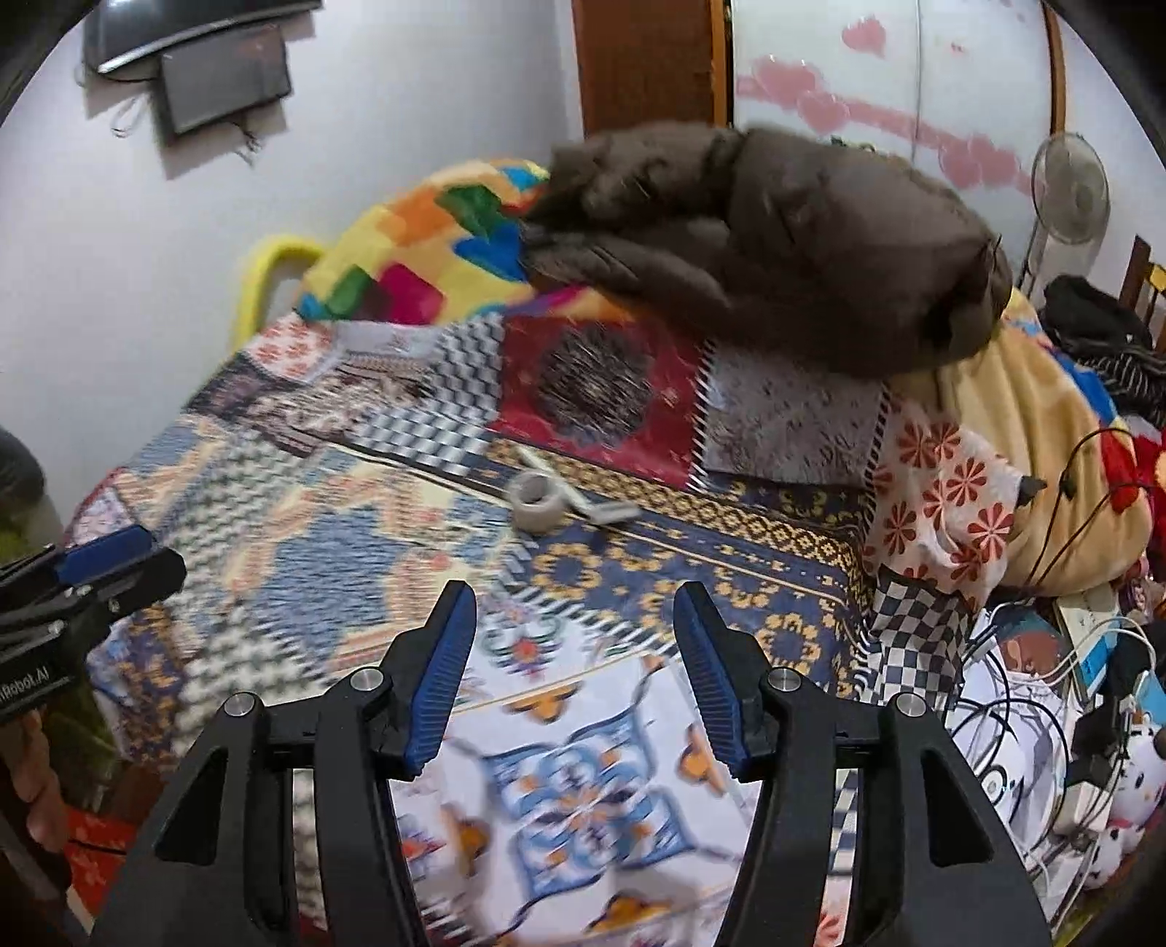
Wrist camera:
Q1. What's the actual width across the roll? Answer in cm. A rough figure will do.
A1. about 4 centimeters

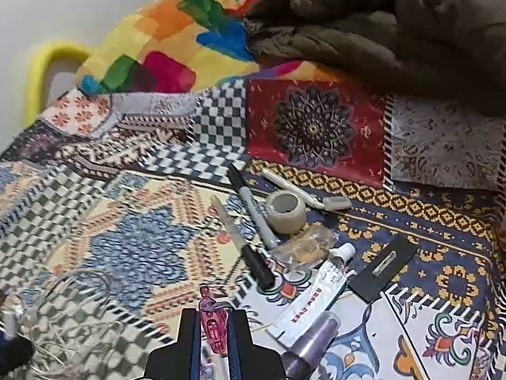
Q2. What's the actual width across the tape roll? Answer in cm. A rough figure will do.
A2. about 4 centimeters

